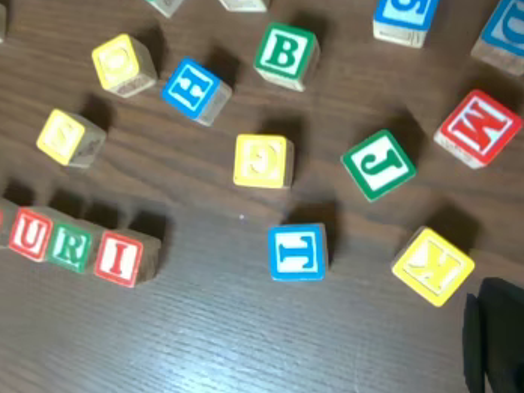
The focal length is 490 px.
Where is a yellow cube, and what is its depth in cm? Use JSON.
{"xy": [432, 268], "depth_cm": 25.4}
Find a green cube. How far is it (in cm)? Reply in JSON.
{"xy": [380, 164], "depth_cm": 26.8}
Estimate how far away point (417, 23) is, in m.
0.268
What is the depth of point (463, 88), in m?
0.285
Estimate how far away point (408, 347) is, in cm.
28.2
